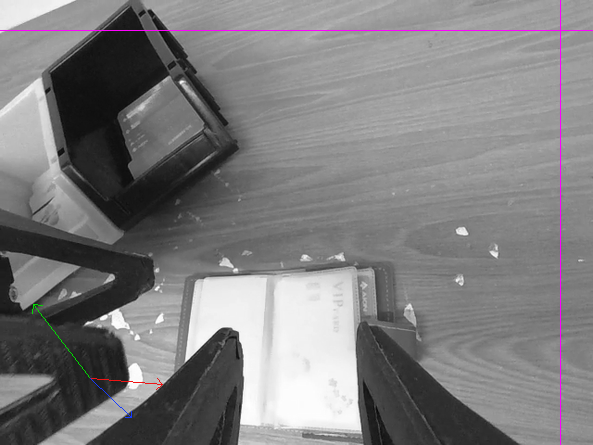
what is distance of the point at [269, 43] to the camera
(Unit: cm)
35.9

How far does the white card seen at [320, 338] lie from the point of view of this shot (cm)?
22.5

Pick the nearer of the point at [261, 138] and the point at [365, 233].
point at [365, 233]

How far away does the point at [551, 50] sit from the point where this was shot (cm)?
24.9

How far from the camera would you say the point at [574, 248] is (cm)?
20.2

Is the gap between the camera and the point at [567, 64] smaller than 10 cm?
Nope

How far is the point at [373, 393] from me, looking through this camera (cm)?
8.6

